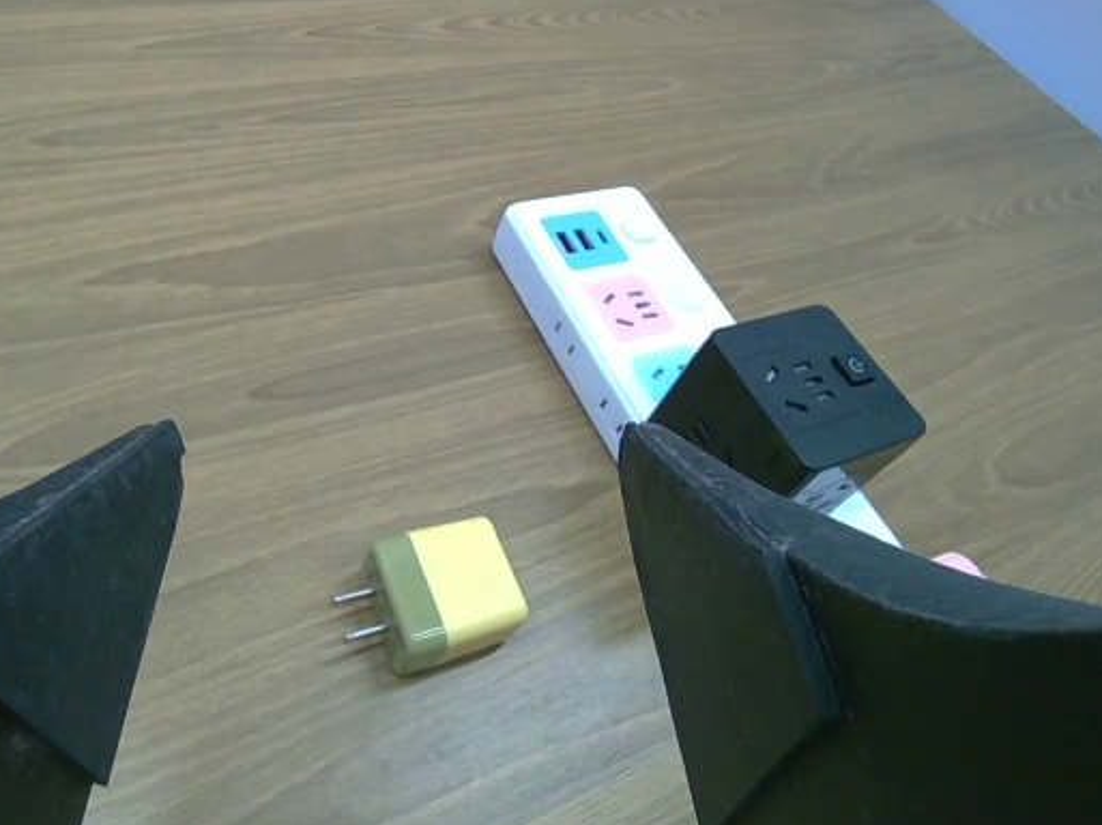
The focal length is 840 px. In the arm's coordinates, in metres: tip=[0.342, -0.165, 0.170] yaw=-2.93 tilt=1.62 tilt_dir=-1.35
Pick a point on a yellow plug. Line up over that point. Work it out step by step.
Yellow plug: pixel (443, 591)
Going straight down, the gripper lands at: (314, 724)
Error right in the image ≈ 0.036 m
Error up in the image ≈ 0.035 m
Image right, in the arm's axes = (cos(yaw), sin(yaw)) = (cos(-2.93), sin(-2.93)) = (-0.978, -0.210)
Image up, in the arm's axes = (-sin(yaw), cos(yaw)) = (0.210, -0.978)
Move = error right · image right + error up · image up = 0.036 · (-0.978, -0.210) + 0.035 · (0.210, -0.978) = (-0.028, -0.042) m
Target = tip + move = (0.342, -0.165) + (-0.028, -0.042) = (0.314, -0.207) m
Distance to move = √((-0.028)² + (-0.042)²) = 0.050 m
Lined up already (within 0.02 m)? 0.050 ≥ 0.02, so no
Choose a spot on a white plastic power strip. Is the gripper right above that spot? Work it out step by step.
White plastic power strip: pixel (611, 291)
Going straight down, the gripper lands at: (314, 724)
Error right in the image ≈ 0.111 m
Error up in the image ≈ 0.179 m
Image right, in the arm's axes = (cos(yaw), sin(yaw)) = (cos(-2.93), sin(-2.93)) = (-0.978, -0.210)
Image up, in the arm's axes = (-sin(yaw), cos(yaw)) = (0.210, -0.978)
Move = error right · image right + error up · image up = 0.111 · (-0.978, -0.210) + 0.179 · (0.210, -0.978) = (-0.071, -0.198) m
Target = tip + move = (0.342, -0.165) + (-0.071, -0.198) = (0.271, -0.363) m
Distance to move = √((-0.071)² + (-0.198)²) = 0.210 m
Lined up (within 0.02 m)? 0.210 ≥ 0.02, so no
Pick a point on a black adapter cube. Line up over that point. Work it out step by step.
Black adapter cube: pixel (783, 394)
Going straight down, the gripper lands at: (314, 724)
Error right in the image ≈ 0.137 m
Error up in the image ≈ 0.085 m
Image right, in the arm's axes = (cos(yaw), sin(yaw)) = (cos(-2.93), sin(-2.93)) = (-0.978, -0.210)
Image up, in the arm's axes = (-sin(yaw), cos(yaw)) = (0.210, -0.978)
Move = error right · image right + error up · image up = 0.137 · (-0.978, -0.210) + 0.085 · (0.210, -0.978) = (-0.116, -0.112) m
Target = tip + move = (0.342, -0.165) + (-0.116, -0.112) = (0.226, -0.277) m
Distance to move = √((-0.116)² + (-0.112)²) = 0.161 m
Lined up already (within 0.02 m)? 0.161 ≥ 0.02, so no
